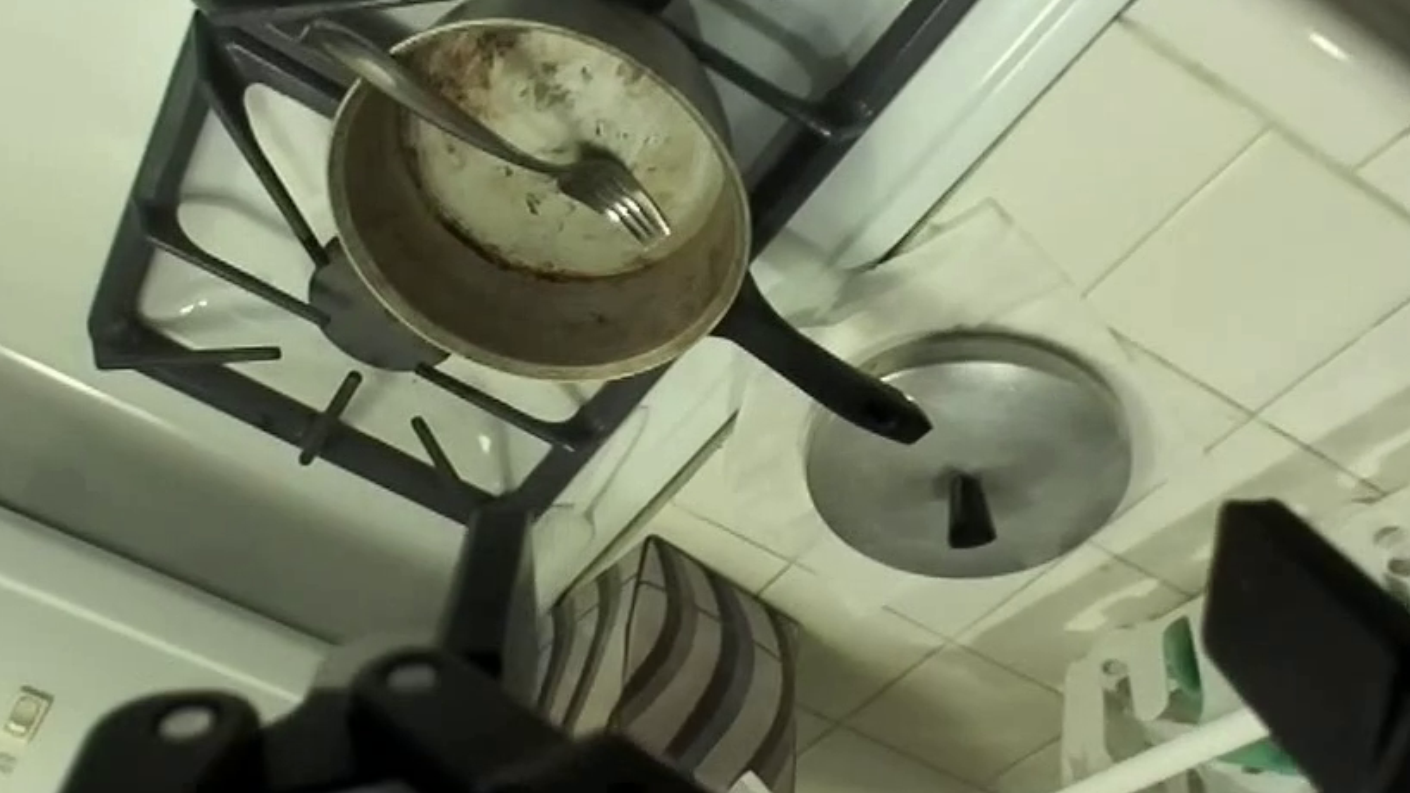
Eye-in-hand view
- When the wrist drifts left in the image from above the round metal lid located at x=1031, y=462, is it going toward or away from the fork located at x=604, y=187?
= toward
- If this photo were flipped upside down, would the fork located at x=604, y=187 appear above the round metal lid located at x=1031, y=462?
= no
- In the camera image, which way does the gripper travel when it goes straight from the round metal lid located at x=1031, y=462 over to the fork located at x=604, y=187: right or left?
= left
